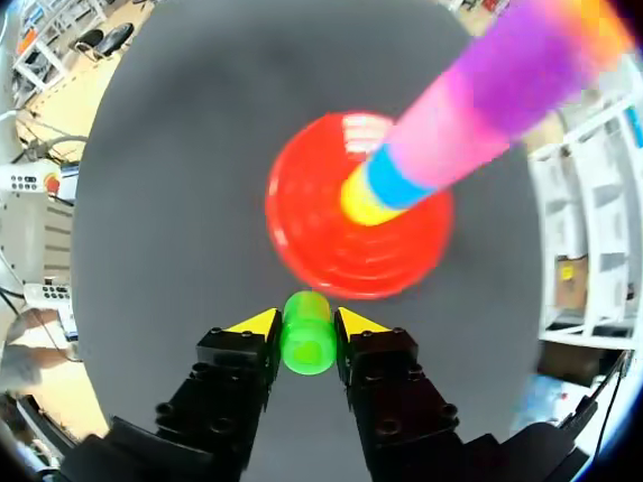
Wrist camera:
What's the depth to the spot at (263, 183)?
204 mm.
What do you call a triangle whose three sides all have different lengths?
It is called a scalene triangle.
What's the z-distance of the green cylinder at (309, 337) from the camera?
93 mm.
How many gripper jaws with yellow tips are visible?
Two jaws
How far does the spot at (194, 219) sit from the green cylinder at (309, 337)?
163 mm.
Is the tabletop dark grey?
Yes, the tabletop is dark grey.
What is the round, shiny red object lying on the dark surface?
A red plate or dish
